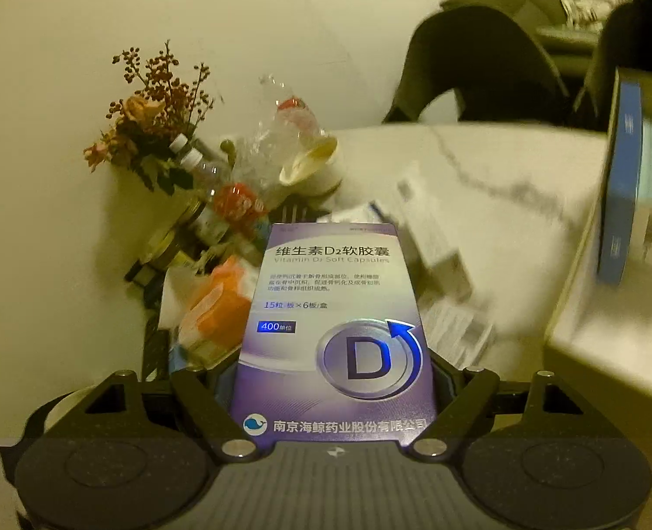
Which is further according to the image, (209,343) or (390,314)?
(209,343)

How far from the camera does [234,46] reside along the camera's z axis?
606 millimetres

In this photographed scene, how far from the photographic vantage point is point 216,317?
40.2 cm

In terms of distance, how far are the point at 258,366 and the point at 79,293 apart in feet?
2.253

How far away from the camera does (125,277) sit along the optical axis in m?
0.607

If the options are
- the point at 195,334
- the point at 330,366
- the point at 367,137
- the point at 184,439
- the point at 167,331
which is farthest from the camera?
the point at 367,137

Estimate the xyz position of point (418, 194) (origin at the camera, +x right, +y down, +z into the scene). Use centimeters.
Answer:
(9.3, -7.2, 31.7)

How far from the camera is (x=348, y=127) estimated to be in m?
0.850

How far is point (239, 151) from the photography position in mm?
531

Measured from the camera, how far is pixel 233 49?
23.85 inches

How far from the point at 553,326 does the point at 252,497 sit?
144 millimetres

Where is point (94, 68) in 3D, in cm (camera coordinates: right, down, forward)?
(-45.8, -39.1, 43.3)

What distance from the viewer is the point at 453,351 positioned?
0.796ft

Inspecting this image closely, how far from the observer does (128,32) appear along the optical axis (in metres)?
0.448

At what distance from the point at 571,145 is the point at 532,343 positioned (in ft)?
0.871

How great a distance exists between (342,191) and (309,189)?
5.3 cm

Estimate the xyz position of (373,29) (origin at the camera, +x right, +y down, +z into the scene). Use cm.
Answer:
(13.7, -71.2, 79.3)

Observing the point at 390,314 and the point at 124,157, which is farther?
the point at 124,157

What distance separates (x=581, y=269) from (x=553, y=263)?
121mm

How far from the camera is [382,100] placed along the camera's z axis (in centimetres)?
88.9

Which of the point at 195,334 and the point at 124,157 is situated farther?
the point at 124,157

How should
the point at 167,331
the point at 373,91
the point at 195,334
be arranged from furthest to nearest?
the point at 373,91 > the point at 167,331 > the point at 195,334

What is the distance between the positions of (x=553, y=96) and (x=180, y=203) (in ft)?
2.938
